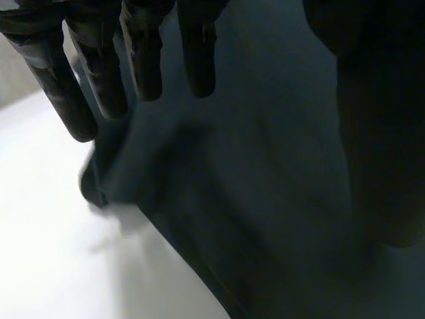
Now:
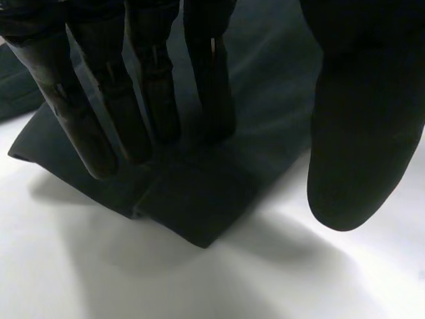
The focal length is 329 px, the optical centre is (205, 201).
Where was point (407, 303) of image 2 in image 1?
out of view
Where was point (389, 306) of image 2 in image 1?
out of view
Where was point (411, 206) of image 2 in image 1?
out of view
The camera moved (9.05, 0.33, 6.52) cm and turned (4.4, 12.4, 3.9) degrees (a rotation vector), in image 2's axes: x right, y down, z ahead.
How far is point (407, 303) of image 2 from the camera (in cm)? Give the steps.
Match in image 1: out of view, so can't triangulate
Depth ≈ 12.8 cm
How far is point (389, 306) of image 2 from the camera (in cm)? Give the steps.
Match in image 1: out of view, so can't triangulate
Depth ≈ 12.8 cm
